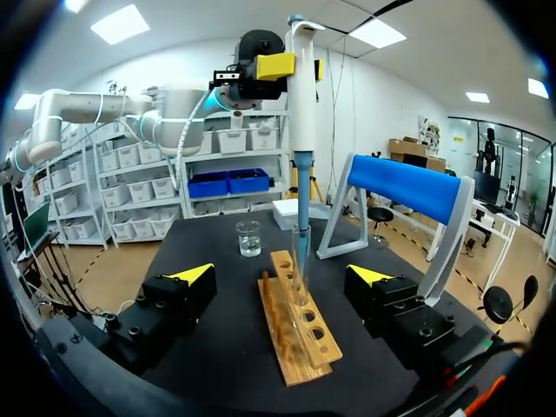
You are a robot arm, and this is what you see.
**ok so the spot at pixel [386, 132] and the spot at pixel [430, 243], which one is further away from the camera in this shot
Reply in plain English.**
The spot at pixel [386, 132] sits farther back.

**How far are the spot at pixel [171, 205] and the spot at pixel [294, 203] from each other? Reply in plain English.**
Around 1.91 meters.

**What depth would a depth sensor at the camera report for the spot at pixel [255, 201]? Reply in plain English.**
2.32 meters, roughly.

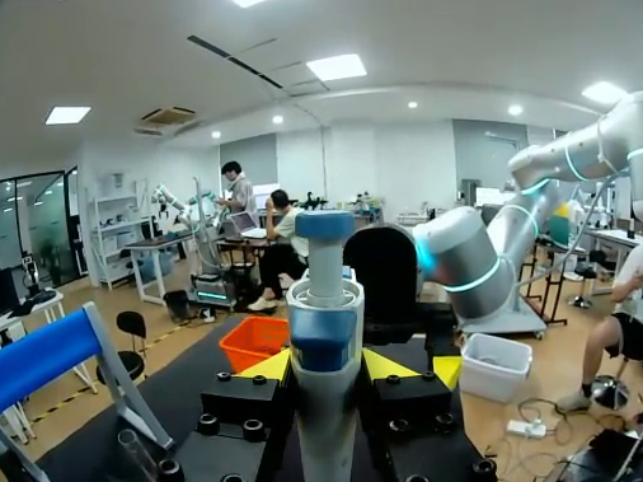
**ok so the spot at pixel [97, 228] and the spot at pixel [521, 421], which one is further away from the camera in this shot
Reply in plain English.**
The spot at pixel [97, 228] sits farther back.

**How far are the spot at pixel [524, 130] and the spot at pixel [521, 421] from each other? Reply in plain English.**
Around 5.43 meters.

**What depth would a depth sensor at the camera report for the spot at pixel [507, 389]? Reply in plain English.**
1.04 meters, roughly.

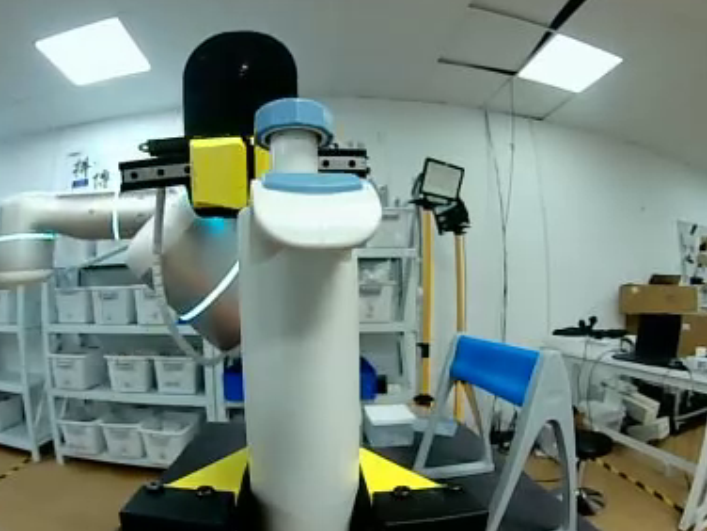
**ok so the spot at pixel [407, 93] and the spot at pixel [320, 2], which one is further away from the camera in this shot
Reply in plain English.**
The spot at pixel [407, 93] sits farther back.

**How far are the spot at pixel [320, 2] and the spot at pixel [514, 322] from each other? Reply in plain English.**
Around 2.51 meters.

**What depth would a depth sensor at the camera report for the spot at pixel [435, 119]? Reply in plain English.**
2.95 meters, roughly.

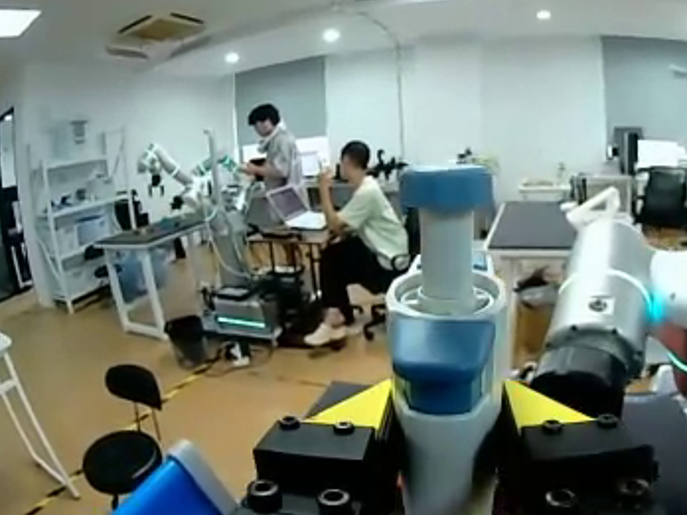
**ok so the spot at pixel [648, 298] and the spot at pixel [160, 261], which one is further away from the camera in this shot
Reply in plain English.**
The spot at pixel [160, 261] sits farther back.

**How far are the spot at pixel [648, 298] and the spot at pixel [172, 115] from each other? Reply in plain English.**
Around 5.94 meters.

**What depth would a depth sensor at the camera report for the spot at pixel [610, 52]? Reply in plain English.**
3.95 meters, roughly.

